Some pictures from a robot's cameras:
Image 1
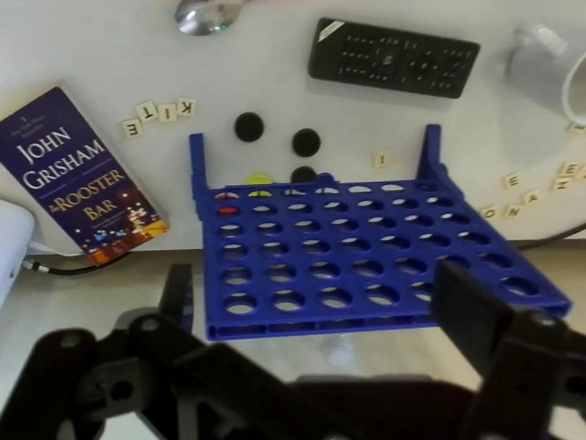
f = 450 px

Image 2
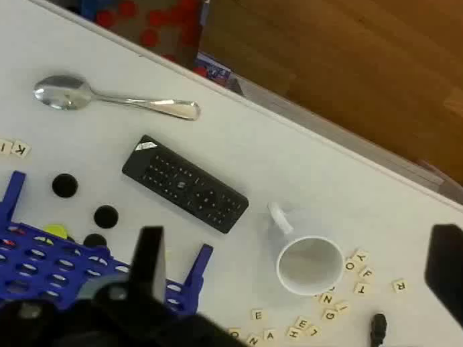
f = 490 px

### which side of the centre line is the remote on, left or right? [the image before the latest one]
right

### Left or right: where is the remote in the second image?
left

